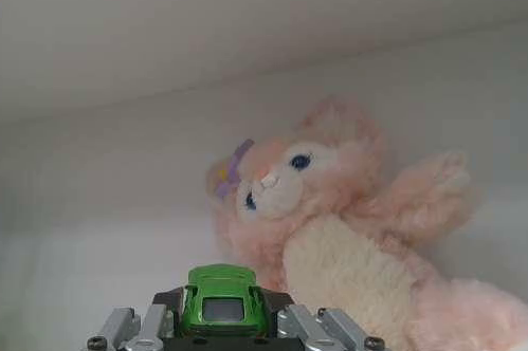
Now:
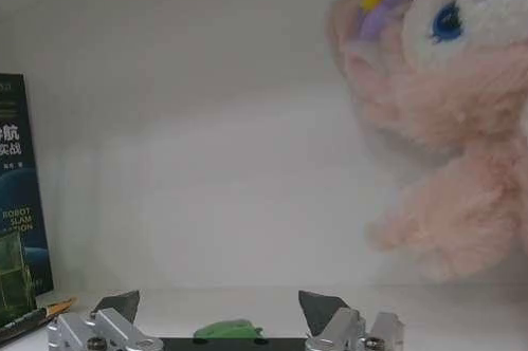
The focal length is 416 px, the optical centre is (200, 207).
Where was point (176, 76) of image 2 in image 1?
[105, 194]
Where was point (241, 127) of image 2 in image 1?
[146, 237]
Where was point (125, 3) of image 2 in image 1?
[78, 139]
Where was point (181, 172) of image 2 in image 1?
[99, 264]
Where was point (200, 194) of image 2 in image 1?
[111, 281]
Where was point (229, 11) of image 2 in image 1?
[147, 159]
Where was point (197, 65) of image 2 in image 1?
[121, 189]
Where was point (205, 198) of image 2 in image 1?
[114, 285]
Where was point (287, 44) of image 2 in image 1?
[181, 187]
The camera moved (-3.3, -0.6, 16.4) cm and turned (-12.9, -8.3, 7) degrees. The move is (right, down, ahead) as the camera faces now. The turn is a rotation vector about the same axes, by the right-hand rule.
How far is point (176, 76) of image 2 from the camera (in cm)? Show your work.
Same point in image 1: (105, 194)
Lens distortion: small
With the camera's turn undone = (105, 194) rotated by (12.9, 8.3, -7) degrees = (158, 108)
Disparity in y = 108 - 76 = 32 px
Pixels from centre = 108 - 207 = -99 px
Depth = (focal length * move down - pixels from centre * move ahead) / disparity = (416 * (-0.6) - (-99) * 16.4) / 32 = (-249.6 - (-1623.6)) / 32 = 1374 / 32 = 42.9 cm
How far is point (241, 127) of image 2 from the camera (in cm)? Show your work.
Same point in image 1: (146, 237)
Lens distortion: small
With the camera's turn undone = (146, 237) rotated by (12.9, 8.3, -7) degrees = (205, 146)
Disparity in x = 205 - 241 = -36 px
Pixels from centre = 205 - 200 = 5 px
Depth = (focal length * move right - pixels from centre * move ahead) / disparity = (416 * (-3.3) - 5 * 16.4) / (-36) = (-1372.8 - 82) / (-36) = -1454.8 / (-36) = 40.4 cm
